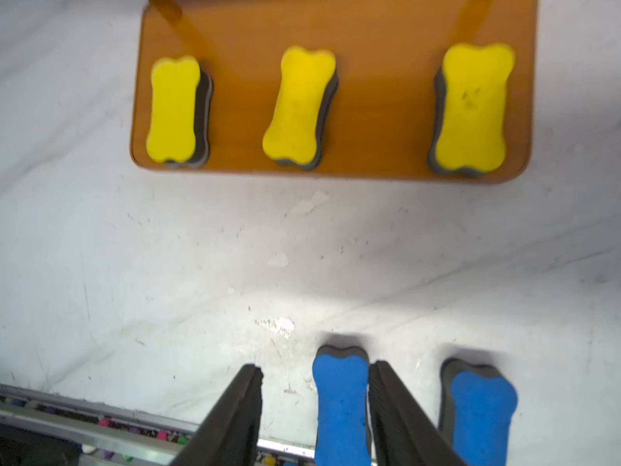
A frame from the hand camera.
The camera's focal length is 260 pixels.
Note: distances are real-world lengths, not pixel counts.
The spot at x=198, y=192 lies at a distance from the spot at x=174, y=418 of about 17.5 cm.
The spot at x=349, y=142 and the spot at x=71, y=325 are 28.4 cm apart.
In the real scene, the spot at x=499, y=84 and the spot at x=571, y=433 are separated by 20.8 cm, point to point.
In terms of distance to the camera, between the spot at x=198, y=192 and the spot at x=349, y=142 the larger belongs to the spot at x=198, y=192.
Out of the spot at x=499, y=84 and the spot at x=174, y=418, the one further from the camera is the spot at x=174, y=418.
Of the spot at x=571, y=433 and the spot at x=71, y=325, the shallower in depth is the spot at x=571, y=433.
